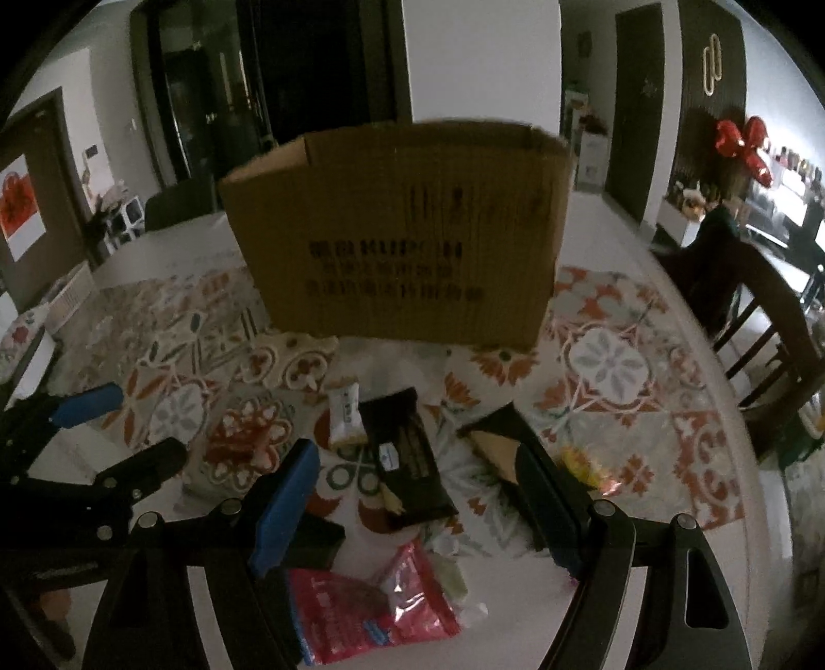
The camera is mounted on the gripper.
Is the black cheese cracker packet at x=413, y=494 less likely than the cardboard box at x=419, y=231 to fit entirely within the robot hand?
no
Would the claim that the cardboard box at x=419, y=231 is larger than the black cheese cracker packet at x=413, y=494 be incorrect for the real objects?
no
